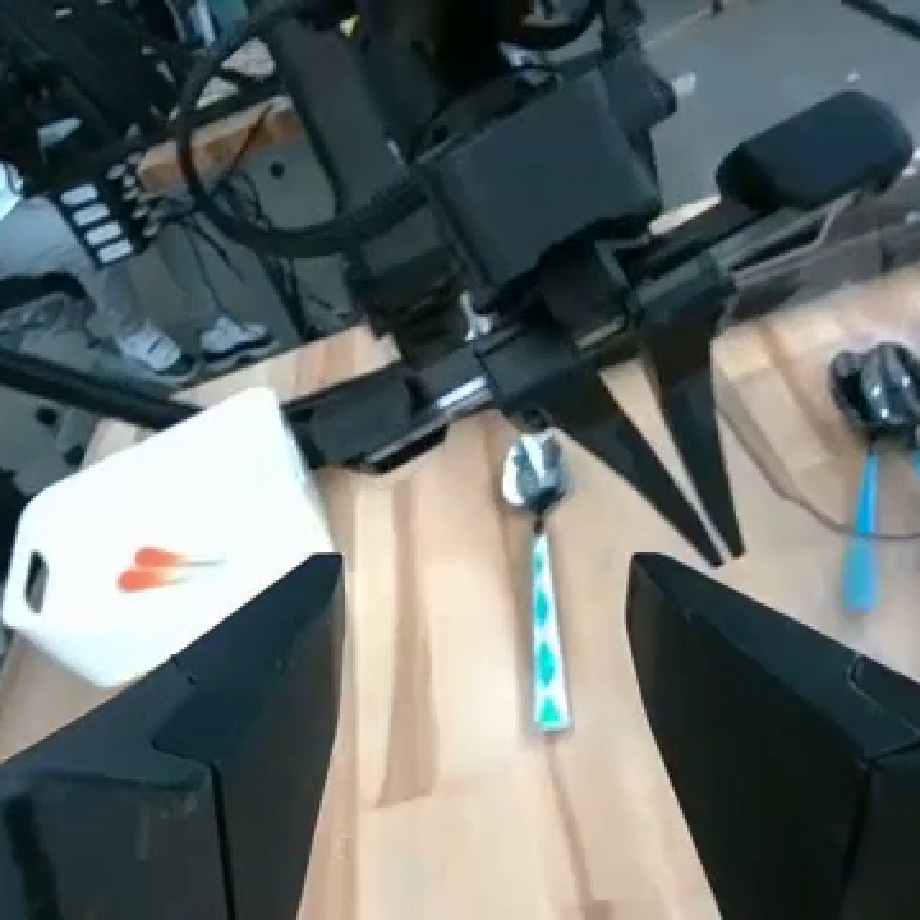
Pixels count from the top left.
If the teal handle at (859, 578) slid sideways at a constant speed, which way, left or right, would get it out of the photo later?
=> left
On which side of the metal spoon at (537, 471), left or right as the camera sees it, should a brace go so it doesn't tip when the gripper pushes it sideways?
=> right
Which way would a fan aimed from the metal spoon at (537, 471) at the teal handle at (859, 578) push the air, left or right as seen by the camera?
=> right
